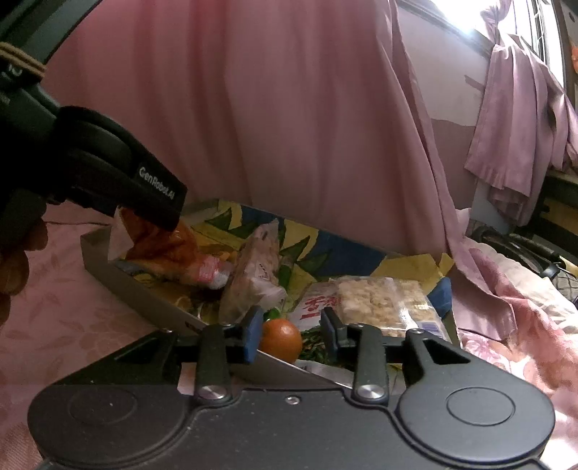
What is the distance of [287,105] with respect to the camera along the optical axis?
0.337 meters

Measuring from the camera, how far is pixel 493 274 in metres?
0.270

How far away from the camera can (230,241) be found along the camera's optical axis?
36.3 centimetres

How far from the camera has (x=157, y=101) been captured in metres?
0.336

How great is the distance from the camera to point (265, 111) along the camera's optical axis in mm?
335

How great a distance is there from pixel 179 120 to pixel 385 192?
33.3 centimetres

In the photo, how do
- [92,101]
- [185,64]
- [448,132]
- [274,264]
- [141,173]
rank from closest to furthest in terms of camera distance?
[141,173] → [274,264] → [92,101] → [185,64] → [448,132]

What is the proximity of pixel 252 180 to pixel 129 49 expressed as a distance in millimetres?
302

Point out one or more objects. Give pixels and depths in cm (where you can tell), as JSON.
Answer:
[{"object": "small orange fruit", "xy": [281, 340], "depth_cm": 14.9}, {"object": "shallow grey tray", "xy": [108, 268], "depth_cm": 19.9}, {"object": "orange snack packet", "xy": [173, 253]}, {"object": "green wrapper", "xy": [314, 347], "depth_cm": 17.8}]

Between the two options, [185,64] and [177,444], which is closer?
[177,444]

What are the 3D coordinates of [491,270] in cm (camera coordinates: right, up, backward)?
(25.3, -2.8, -27.5)

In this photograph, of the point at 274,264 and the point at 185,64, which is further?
the point at 185,64

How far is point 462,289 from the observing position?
0.286 m

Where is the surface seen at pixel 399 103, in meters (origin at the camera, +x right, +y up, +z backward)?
(0.130, 0.177, -0.276)

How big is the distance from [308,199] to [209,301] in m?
0.235

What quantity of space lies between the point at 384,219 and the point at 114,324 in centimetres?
34.1

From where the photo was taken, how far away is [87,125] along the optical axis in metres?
0.083

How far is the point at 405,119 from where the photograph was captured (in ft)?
0.922
